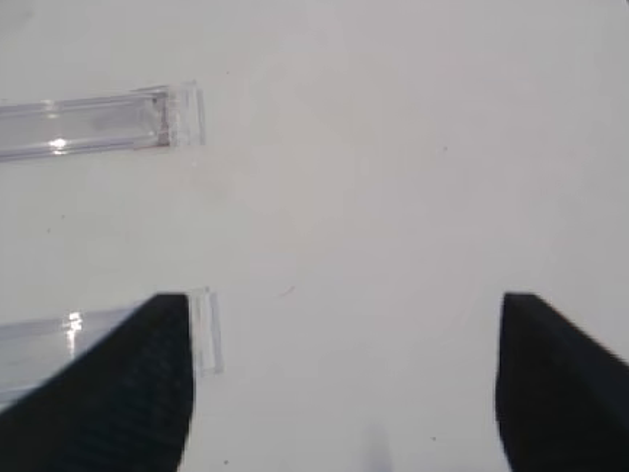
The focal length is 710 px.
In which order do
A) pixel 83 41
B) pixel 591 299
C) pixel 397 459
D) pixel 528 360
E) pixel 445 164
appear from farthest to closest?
pixel 83 41, pixel 445 164, pixel 591 299, pixel 397 459, pixel 528 360

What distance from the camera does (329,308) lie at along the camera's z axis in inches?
13.25

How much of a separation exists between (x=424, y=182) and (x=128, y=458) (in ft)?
0.960

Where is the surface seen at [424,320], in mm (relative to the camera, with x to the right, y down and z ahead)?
(52, 39, 334)

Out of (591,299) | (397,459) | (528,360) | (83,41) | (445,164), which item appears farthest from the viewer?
(83,41)

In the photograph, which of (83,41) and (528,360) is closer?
(528,360)

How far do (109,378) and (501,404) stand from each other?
6.4cm

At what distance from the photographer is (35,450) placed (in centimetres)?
7.5

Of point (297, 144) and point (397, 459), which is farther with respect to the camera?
point (297, 144)

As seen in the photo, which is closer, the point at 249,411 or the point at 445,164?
the point at 249,411

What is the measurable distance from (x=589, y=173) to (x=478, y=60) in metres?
0.094

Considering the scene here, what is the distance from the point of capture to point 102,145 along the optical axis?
37.9cm

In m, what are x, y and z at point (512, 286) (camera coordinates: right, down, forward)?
(0.096, 0.025, 0.342)

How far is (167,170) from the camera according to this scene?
37.2cm

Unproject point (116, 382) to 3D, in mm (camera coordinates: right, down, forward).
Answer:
(-24, 18, 91)

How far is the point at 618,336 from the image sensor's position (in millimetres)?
330

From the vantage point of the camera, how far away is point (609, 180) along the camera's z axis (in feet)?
1.216

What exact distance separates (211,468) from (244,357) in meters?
0.048

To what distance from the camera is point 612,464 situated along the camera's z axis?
7.7cm

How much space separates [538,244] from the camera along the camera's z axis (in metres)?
0.352

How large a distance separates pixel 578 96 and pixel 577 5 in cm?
7.5

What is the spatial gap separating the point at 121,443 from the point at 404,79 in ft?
1.119

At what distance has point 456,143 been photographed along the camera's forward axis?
0.382 metres
